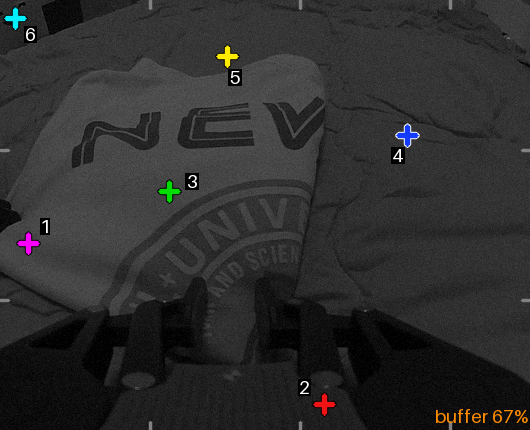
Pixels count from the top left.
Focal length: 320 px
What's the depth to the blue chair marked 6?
Approximately 120.0 centimetres.
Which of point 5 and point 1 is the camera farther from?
The more distant is point 5.
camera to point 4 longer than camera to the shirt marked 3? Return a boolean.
true
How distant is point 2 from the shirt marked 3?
Somewhere around 14.0 centimetres.
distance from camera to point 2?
The depth is 5.0 centimetres.
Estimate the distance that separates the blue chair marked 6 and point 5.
About 186.2 centimetres.
